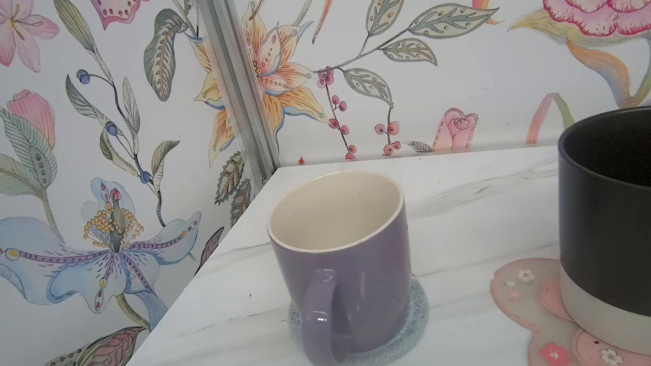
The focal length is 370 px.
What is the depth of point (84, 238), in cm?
33.0
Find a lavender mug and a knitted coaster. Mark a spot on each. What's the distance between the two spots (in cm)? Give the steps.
Lavender mug: at (337, 224), depth ≈ 27.6 cm
Knitted coaster: at (388, 353), depth ≈ 24.0 cm
Offset in the image plane ≈ 8.3 cm
Depth offset = 27.6 - 24.0 = 3.6 cm
Distance = √(offset in the image plane² + depth offset²) = √(8.3² + 3.6²) = 9.0 cm
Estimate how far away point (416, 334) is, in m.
0.25
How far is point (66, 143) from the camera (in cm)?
31.6
